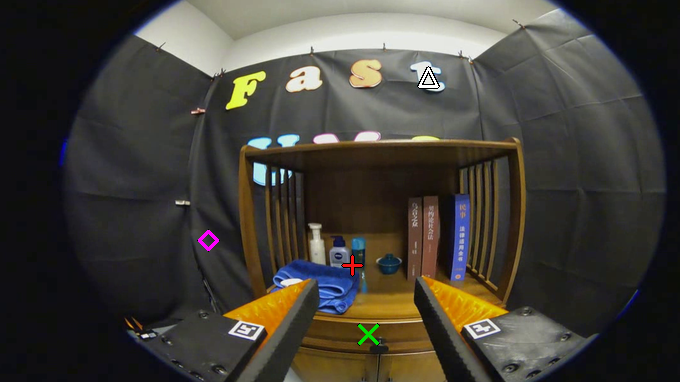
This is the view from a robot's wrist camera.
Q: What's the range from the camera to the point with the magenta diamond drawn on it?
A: 113.1cm
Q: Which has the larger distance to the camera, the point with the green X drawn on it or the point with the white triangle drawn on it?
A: the point with the white triangle drawn on it
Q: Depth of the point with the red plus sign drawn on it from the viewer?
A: 57.6cm
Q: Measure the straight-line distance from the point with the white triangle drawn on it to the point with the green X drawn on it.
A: 163.3cm
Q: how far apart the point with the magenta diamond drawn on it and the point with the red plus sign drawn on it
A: 106.8cm
